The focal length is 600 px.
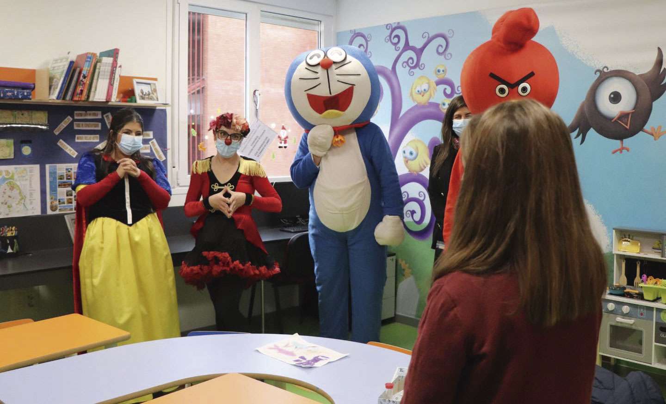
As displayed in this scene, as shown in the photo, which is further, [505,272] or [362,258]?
[362,258]

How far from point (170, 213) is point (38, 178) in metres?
0.83

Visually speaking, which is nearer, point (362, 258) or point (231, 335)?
point (231, 335)

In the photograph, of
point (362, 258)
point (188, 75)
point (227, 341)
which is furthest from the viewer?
point (188, 75)

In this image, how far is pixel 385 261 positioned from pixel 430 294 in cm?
237

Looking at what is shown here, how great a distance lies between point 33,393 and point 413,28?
3.52m

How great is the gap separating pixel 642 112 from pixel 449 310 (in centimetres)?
282

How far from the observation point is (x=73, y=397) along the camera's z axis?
1563mm

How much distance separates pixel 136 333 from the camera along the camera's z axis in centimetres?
291

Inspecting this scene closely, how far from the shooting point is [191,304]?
13.4ft

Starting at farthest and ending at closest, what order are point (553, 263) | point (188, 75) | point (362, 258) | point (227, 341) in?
1. point (188, 75)
2. point (362, 258)
3. point (227, 341)
4. point (553, 263)

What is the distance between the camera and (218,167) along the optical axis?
10.6ft

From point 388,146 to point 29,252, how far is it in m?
2.04

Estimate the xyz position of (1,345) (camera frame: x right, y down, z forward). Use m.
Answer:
(-1.10, 0.48, 2.00)

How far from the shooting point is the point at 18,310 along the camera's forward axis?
3.31 m

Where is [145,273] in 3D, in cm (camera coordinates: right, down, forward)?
(-93, 36, 299)

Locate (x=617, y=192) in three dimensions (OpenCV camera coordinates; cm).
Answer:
(158, -6, 335)

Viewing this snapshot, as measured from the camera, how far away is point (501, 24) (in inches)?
93.6

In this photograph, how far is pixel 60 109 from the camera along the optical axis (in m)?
3.38

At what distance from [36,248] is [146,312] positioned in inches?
33.7

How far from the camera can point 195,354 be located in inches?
74.2

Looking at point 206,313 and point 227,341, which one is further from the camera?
point 206,313

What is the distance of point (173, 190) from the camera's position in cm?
399
